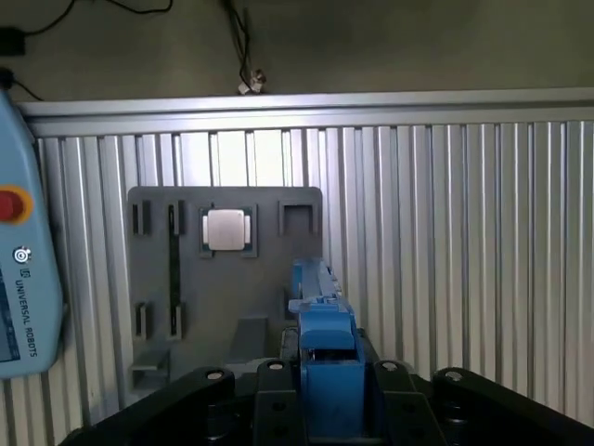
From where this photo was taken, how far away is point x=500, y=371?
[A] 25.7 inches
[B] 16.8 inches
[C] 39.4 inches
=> B
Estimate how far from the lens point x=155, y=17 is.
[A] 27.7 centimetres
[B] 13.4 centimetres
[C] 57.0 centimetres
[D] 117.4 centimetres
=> D
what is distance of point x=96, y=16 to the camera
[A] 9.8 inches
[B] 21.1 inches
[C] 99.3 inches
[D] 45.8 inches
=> D
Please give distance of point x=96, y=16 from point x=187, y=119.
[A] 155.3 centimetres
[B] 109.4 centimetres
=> B
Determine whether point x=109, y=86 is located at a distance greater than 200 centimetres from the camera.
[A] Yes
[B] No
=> B
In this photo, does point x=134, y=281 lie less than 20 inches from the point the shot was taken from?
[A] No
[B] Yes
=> B
